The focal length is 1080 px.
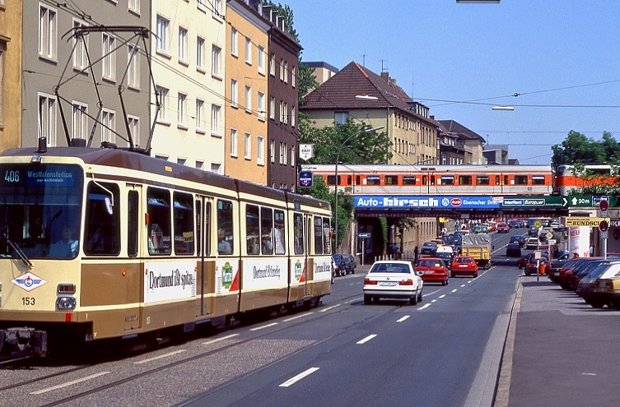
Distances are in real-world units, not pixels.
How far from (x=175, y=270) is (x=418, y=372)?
195 inches

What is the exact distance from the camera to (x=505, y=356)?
1753cm

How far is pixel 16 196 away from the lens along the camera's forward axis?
15742 millimetres

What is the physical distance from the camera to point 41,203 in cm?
1568

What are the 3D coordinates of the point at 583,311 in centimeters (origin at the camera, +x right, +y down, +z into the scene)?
(767, 303, 3066)

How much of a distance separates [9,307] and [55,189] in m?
1.82

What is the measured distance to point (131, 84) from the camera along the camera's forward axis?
42.7 meters

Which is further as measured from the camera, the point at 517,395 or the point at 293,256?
the point at 293,256

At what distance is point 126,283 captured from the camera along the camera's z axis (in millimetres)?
16519

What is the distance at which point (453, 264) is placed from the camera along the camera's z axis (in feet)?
230

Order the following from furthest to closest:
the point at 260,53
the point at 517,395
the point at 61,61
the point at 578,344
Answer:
the point at 260,53, the point at 61,61, the point at 578,344, the point at 517,395

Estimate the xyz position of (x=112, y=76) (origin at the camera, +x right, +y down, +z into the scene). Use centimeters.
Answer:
(-751, -485, 4084)

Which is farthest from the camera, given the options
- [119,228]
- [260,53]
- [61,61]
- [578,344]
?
[260,53]

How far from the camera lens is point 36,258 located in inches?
612

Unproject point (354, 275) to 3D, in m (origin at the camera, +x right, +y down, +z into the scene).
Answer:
(2.89, 4.72, 70.64)

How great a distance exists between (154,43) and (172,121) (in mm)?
3747

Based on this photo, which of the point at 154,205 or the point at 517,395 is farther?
the point at 154,205

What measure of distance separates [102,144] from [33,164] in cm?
234

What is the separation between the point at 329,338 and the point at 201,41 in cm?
3313

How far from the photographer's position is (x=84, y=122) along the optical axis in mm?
38387

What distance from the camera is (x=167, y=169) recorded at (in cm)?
1838

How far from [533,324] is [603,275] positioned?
28.8 feet

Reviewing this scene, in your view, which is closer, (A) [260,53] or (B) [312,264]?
(B) [312,264]
